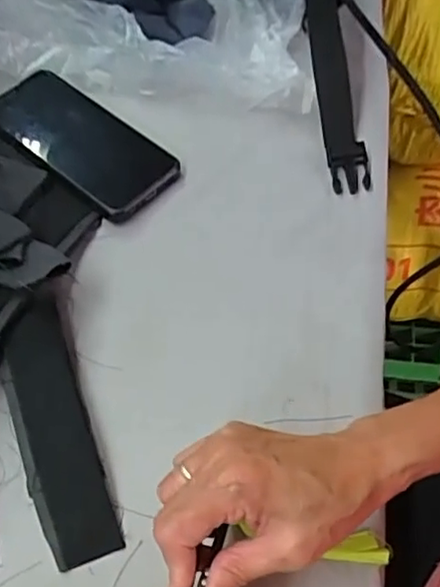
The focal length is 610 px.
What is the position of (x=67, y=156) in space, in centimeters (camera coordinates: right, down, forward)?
(-12.3, -10.4, 51.2)

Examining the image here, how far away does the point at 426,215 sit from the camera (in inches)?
37.79

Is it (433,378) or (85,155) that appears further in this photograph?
(433,378)

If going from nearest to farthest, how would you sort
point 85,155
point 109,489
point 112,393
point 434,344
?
point 109,489
point 112,393
point 85,155
point 434,344

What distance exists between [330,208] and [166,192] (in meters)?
0.13

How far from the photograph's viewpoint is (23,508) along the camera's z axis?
0.36 metres

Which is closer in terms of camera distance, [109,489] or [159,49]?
[109,489]

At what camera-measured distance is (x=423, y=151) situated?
93.0cm

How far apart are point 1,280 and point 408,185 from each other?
697mm

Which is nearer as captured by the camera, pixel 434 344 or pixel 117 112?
pixel 117 112

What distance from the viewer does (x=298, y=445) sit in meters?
0.31

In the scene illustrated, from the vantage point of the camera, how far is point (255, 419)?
406mm

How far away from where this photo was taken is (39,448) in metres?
0.37

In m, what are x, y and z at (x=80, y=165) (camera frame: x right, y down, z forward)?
(-0.111, -0.095, 0.506)

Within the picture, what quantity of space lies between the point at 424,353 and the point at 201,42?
754 mm

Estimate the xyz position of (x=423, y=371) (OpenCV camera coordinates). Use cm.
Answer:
(36.6, 14.8, 112.5)

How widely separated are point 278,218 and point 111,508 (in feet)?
0.86

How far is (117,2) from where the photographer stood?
0.58 m

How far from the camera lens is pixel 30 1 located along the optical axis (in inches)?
22.46

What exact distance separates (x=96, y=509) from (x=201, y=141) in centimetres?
31.0

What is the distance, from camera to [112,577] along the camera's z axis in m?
0.35

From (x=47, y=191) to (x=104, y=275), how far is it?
8.0cm

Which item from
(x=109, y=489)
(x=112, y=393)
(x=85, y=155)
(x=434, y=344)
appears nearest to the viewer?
(x=109, y=489)
